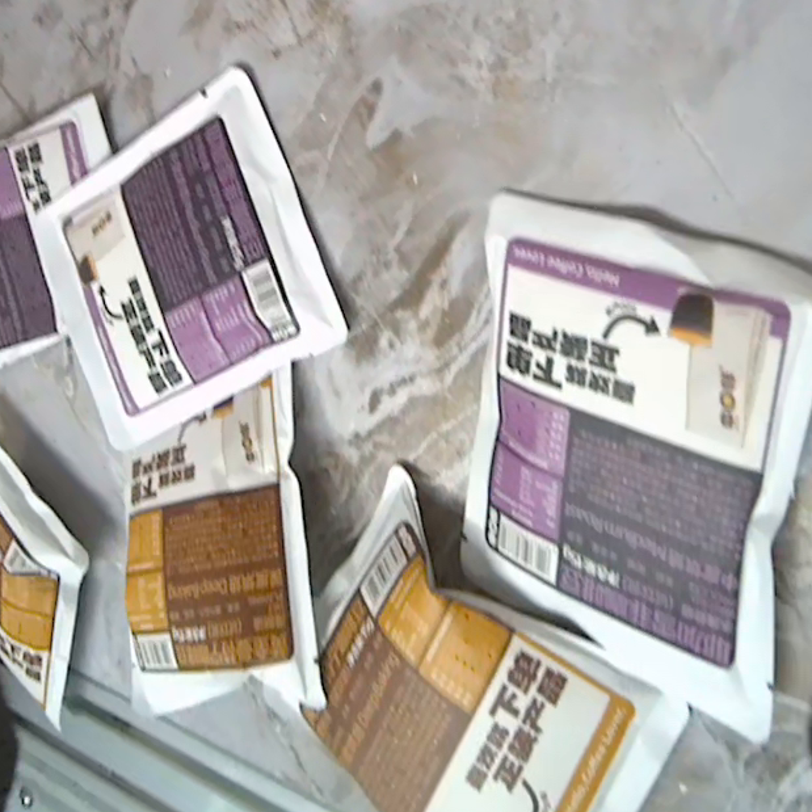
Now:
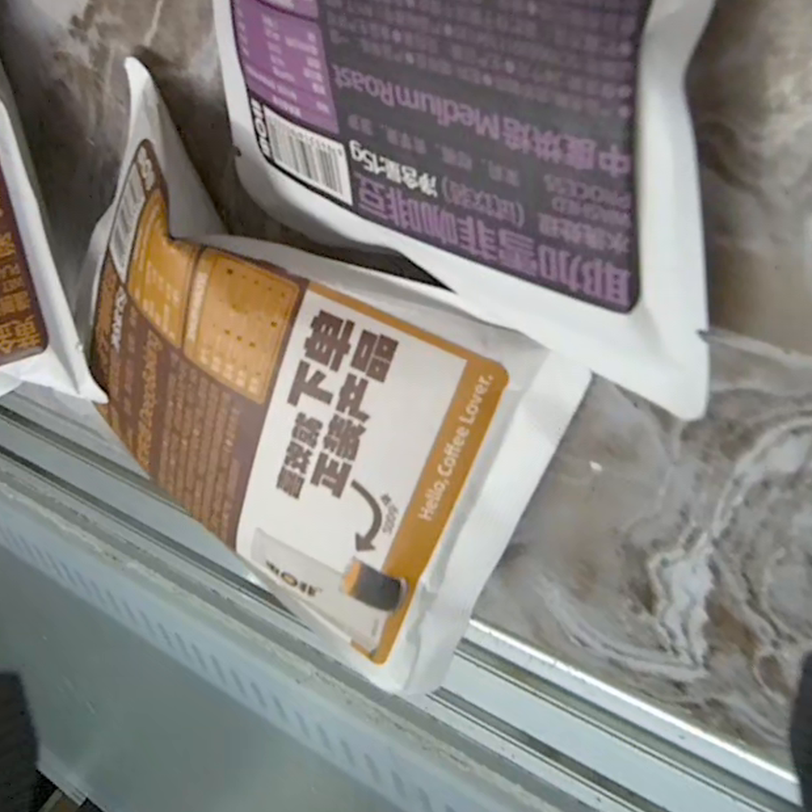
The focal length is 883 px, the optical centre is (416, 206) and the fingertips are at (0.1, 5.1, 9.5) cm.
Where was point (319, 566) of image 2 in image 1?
out of view
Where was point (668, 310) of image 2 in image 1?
[750, 670]
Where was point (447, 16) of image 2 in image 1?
[645, 492]
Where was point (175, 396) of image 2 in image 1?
[398, 703]
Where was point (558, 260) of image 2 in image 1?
[689, 632]
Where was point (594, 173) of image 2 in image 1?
[718, 586]
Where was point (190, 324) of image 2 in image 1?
[430, 650]
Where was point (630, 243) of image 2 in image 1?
[733, 628]
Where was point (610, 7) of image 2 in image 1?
[736, 506]
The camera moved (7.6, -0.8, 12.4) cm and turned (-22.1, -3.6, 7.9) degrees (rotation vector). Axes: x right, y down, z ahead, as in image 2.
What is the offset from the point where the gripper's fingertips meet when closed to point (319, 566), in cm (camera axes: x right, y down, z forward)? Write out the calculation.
Match in image 1: out of view, so can't triangulate
Depth by eye: about 18.6 cm
Right of the camera: about -2.0 cm
Down from the camera: about 7.1 cm
Offset = (right, down, depth) - fingertips = (-2.0, 7.1, 18.6) - (0.1, 5.1, 9.5) = (-2.1, 2.0, 9.1) cm
Between the fingers? no
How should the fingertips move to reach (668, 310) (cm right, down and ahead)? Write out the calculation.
Match in image 1: (750, 670)
Lens distortion: small
Corrected for the turn = (750, 670) rotated by (22.1, 3.6, -7.9) degrees = (811, 252)
Disparity in x = 811 - 668 = 143 px
Pixels from centre = 811 - 416 = 395 px
Depth = (focal length * move right - pixels from centre * move ahead) / disparity = (883 * 7.6 - 395 * 12.4) / 143 = (6710.8 - 4898) / 143 = 1812.8 / 143 = 12.7 cm
Right of the camera = (x - centre x) * depth / focal length = (668 - 416) * 12.7 / 883 = 3.6 cm
Down from the camera = (y - centre y) * depth / focal length = (310 - 206) * 12.7 / 883 = 1.5 cm
Offset = (right, down, depth) - fingertips = (3.6, 1.5, 12.7) - (0.1, 5.1, 9.5) = (3.5, -3.6, 3.2) cm
Between the fingers? no
